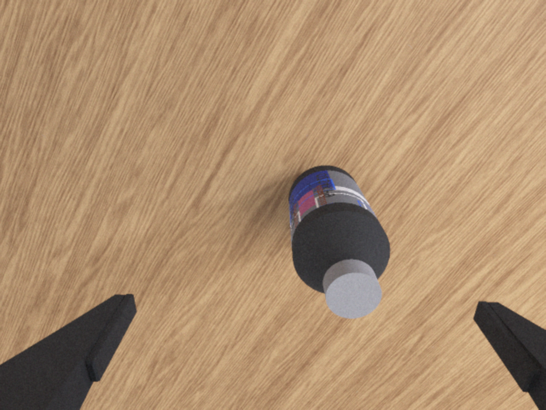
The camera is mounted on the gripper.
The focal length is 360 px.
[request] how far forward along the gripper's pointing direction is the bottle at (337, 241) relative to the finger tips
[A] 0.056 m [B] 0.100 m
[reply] B
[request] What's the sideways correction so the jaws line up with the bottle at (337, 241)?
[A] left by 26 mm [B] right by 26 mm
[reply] B
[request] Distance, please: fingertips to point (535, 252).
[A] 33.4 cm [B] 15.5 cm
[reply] A
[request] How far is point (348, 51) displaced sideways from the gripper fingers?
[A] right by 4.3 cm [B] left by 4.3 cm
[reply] A
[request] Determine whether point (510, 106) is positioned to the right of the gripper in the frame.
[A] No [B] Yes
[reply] B
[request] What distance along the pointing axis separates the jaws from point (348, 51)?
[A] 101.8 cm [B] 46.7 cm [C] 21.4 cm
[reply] C
